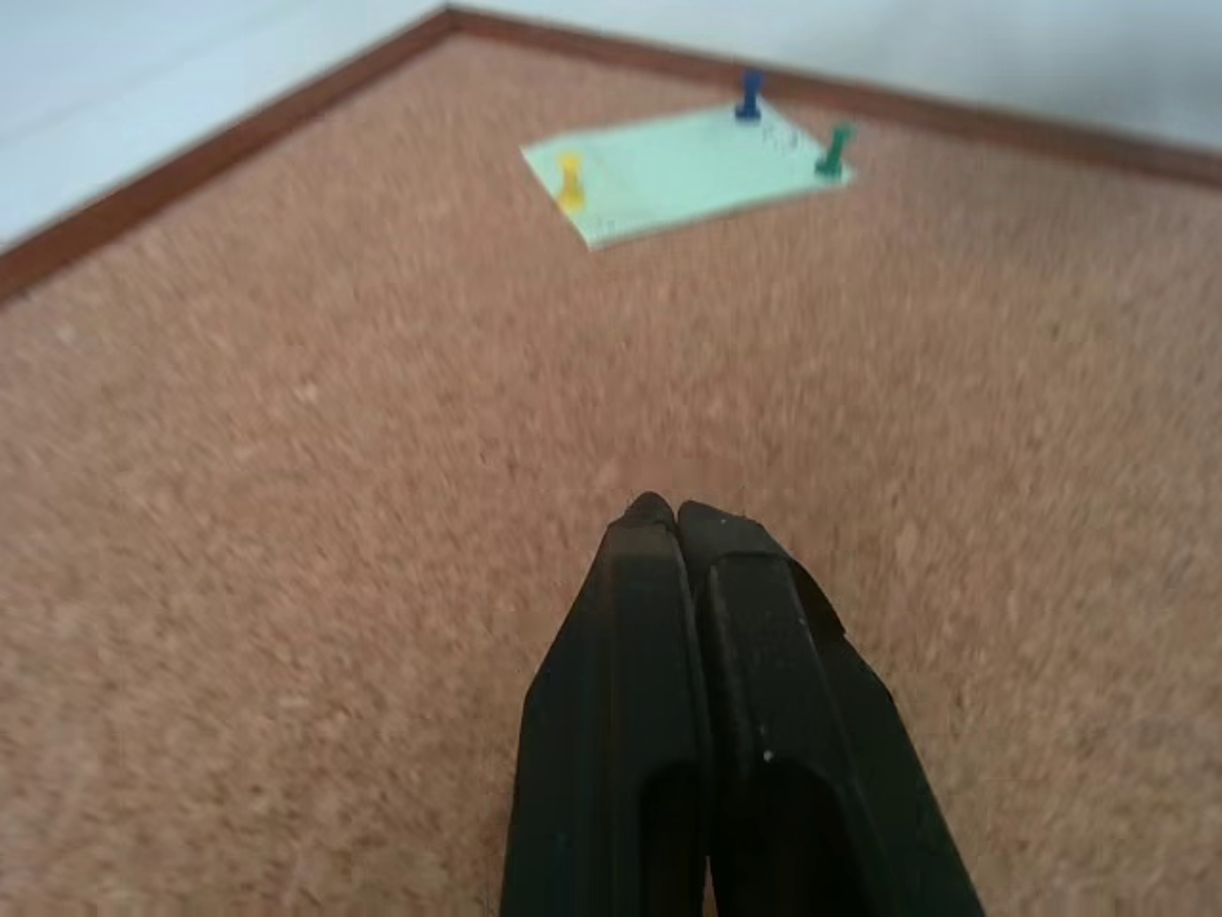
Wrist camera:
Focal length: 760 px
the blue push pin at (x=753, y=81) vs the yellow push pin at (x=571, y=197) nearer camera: the yellow push pin
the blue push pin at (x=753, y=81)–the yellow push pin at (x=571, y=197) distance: 7.4 cm
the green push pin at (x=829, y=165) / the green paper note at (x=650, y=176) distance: 4.7 cm
